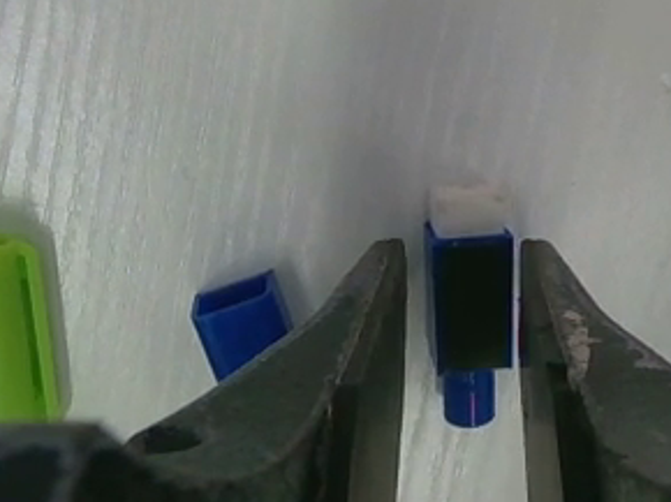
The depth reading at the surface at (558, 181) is 14.9 cm.
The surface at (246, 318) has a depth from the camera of 14.5 cm.
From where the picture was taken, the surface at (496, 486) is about 16.7 cm away.
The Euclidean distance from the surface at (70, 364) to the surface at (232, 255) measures 3.1 cm.
